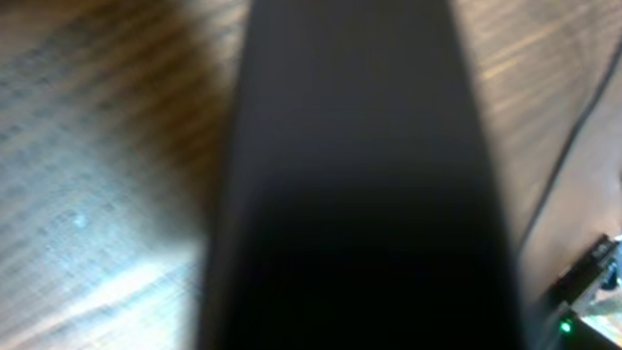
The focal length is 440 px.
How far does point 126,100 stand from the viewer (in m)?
0.117

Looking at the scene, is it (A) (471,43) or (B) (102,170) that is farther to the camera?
(A) (471,43)

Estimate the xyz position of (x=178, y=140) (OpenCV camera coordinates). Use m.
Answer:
(-0.041, -0.010, 0.132)

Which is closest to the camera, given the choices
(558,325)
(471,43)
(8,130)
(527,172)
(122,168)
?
(8,130)

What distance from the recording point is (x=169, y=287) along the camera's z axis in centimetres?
16.0

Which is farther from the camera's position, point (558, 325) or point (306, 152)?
point (558, 325)

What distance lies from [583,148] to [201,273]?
13.13 inches

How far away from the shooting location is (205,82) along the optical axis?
0.128 meters

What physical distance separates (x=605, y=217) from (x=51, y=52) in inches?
23.34

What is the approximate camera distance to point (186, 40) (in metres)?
0.119

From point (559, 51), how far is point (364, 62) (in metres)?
0.160

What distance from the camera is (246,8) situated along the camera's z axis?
4.91 inches

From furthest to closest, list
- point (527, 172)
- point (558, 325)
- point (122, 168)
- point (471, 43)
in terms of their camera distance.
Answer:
point (558, 325) → point (527, 172) → point (471, 43) → point (122, 168)

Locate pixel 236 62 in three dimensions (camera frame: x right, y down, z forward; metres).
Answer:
(-0.023, -0.034, 0.131)

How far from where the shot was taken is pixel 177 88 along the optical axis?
0.124 m

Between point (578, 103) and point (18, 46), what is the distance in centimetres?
33.2

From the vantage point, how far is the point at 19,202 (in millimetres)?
113

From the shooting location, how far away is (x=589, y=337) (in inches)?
18.19

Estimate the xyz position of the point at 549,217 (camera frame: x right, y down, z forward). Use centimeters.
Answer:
(21.2, 3.7, 39.0)

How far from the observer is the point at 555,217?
0.401 m

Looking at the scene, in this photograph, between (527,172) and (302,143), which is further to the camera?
(527,172)

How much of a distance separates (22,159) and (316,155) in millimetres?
83

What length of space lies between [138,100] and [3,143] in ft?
0.111
